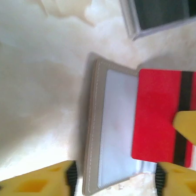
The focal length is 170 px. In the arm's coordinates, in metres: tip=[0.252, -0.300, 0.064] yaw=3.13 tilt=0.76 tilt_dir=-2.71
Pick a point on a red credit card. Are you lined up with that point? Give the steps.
Red credit card: at (162, 114)
Where the gripper would land if it went straight down: (72, 143)
Error right in the picture: about 0.074 m
Error up in the picture: about 0.018 m
Picture right, in the arm's axes = (cos(yaw), sin(yaw)) = (cos(3.13), sin(3.13)) = (-1.000, 0.012)
Picture up, in the arm's axes = (-sin(yaw), cos(yaw)) = (-0.012, -1.000)
Move = error right * picture right + error up * picture up = 0.074 * (-1.000, 0.012) + 0.018 * (-0.012, -1.000) = (-0.074, -0.017) m
Target = tip + move = (0.252, -0.300) + (-0.074, -0.017) = (0.178, -0.317) m
Distance to move = sqrt((-0.074)^2 + (-0.017)^2) = 0.076 m
Lined up (within 0.02 m)? 0.076 >= 0.02, so no
